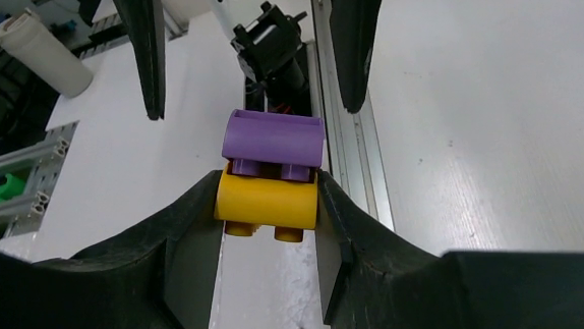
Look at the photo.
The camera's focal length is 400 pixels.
<question>how big is the purple lego at (274, 141) lengthwise
Round it.</question>
<answer>3 centimetres</answer>
<question>How much is the distance from the yellow lego at (268, 200) to the purple lego at (274, 141)? Round it.</question>
<answer>2 centimetres</answer>
